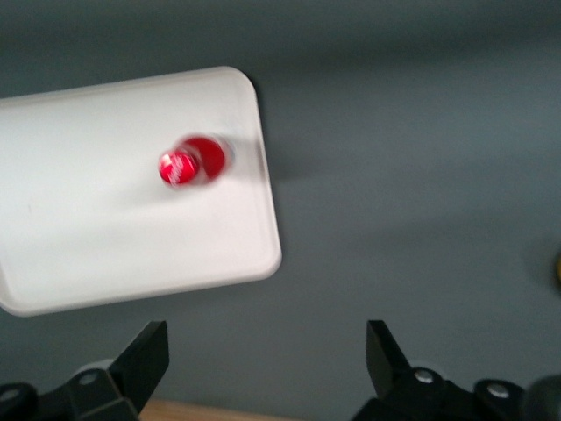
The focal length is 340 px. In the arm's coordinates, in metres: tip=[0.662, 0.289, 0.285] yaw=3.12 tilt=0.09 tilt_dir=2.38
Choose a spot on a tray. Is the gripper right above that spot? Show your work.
Tray: at (88, 227)
Spot straight below the gripper: (262, 209)
Gap right in the picture ≈ -0.224 m
Gap up in the picture ≈ -0.016 m
Picture right, in the arm's axes = (cos(yaw), sin(yaw)) = (cos(3.12), sin(3.12)) = (-1.000, 0.022)
Picture up, in the arm's axes = (-sin(yaw), cos(yaw)) = (-0.022, -1.000)
Move = gap right * picture right + gap up * picture up = -0.224 * (-1.000, 0.022) + (-0.016) * (-0.022, -1.000) = (0.224, 0.011) m
New position = tip + move = (0.662, 0.289) + (0.224, 0.011) = (0.886, 0.300) m
Length of the move = sqrt(0.224^2 + 0.011^2) = 0.224 m
Lined up (within 0.02 m)? 0.224 >= 0.02, so no
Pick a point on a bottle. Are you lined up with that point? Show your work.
Bottle: at (188, 161)
Spot straight below the gripper: (262, 209)
Gap right in the picture ≈ -0.054 m
Gap up in the picture ≈ 0.072 m
Picture right, in the arm's axes = (cos(yaw), sin(yaw)) = (cos(3.12), sin(3.12)) = (-1.000, 0.022)
Picture up, in the arm's axes = (-sin(yaw), cos(yaw)) = (-0.022, -1.000)
Move = gap right * picture right + gap up * picture up = -0.054 * (-1.000, 0.022) + 0.072 * (-0.022, -1.000) = (0.052, -0.073) m
New position = tip + move = (0.662, 0.289) + (0.052, -0.073) = (0.714, 0.216) m
Length of the move = sqrt(0.052^2 + (-0.073)^2) = 0.090 m
Lined up (within 0.02 m)? 0.090 >= 0.02, so no
